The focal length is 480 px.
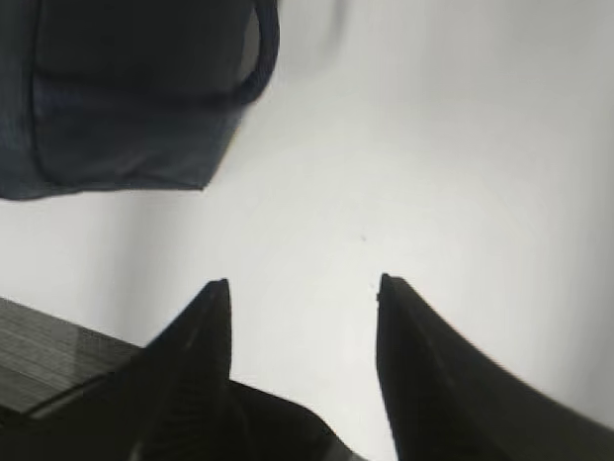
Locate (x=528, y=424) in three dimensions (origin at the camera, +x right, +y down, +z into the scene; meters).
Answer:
(0.029, 0.025, 0.065)

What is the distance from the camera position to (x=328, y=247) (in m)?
0.362

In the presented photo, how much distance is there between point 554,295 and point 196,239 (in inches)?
10.41

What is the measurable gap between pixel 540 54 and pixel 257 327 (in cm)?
27.7

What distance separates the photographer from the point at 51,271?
0.443m

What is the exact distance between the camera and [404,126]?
331 mm

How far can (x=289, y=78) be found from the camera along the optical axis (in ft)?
1.150

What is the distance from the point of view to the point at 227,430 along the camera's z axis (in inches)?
16.08

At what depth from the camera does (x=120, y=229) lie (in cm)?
41.5

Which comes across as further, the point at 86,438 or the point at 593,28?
the point at 593,28

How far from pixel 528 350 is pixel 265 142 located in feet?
0.769

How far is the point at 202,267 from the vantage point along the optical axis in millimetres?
397

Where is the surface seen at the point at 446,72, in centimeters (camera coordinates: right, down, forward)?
(9.2, -10.4, 31.7)

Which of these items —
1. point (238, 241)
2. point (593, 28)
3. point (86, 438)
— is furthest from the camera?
point (238, 241)

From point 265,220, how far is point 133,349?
0.173 meters

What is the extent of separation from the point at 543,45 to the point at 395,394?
0.275 m

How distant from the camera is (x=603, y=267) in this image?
0.309 metres

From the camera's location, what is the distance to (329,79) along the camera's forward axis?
0.342 meters

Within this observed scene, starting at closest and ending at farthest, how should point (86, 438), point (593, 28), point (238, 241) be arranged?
1. point (86, 438)
2. point (593, 28)
3. point (238, 241)

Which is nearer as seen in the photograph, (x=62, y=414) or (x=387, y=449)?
(x=62, y=414)

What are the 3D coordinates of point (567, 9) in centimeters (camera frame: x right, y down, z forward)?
(15.7, -13.4, 29.0)

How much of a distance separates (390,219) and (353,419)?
0.518 ft

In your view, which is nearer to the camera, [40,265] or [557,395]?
[557,395]
